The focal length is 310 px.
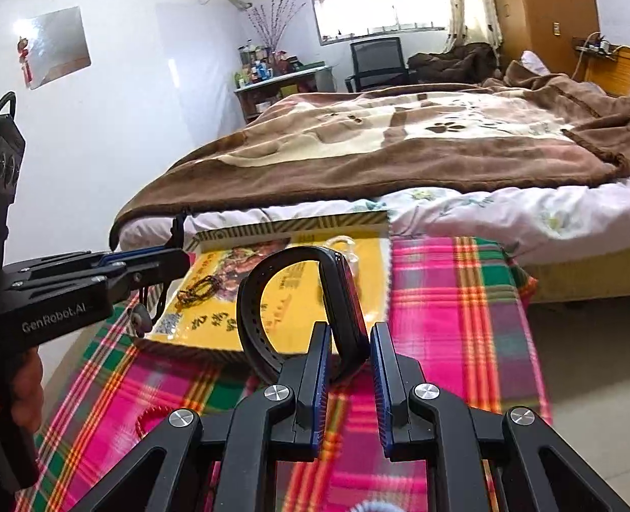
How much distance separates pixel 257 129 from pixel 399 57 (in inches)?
68.09

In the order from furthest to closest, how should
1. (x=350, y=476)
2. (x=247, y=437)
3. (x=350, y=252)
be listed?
(x=350, y=252) → (x=350, y=476) → (x=247, y=437)

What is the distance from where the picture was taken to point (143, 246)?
0.79 metres

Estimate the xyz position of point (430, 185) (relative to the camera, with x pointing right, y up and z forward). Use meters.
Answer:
(0.242, 0.148, 0.614)

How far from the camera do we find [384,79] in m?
2.20

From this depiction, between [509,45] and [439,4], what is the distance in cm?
74.7

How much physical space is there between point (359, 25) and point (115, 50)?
6.427 ft

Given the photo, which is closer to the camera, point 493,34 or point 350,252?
point 350,252

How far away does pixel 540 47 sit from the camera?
45.83 inches

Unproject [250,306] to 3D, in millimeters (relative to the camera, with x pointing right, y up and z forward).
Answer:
(-29, -22, 137)

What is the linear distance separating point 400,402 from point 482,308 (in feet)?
0.84

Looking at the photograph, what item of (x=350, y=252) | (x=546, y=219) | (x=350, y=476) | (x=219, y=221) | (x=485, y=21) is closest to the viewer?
(x=350, y=476)

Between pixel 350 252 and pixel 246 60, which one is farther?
pixel 246 60

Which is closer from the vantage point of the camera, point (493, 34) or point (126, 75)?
point (126, 75)

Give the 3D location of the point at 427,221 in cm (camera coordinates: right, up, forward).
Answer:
(20.1, 6.2, 53.5)

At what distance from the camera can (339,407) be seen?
24.6 cm

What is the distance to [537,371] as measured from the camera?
0.21 meters

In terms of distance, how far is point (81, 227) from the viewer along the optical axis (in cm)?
120.3

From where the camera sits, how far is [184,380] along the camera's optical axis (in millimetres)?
308

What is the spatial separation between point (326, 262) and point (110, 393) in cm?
36.9

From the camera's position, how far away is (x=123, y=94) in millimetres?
1334

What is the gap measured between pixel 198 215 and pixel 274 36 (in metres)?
2.43

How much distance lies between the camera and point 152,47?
1.44m
